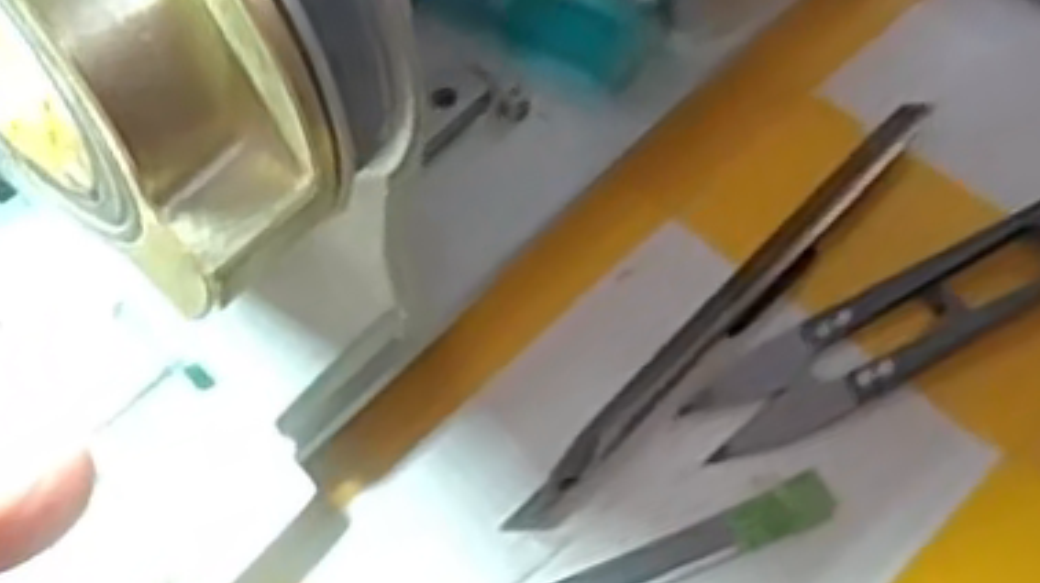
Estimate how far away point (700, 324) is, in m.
0.35
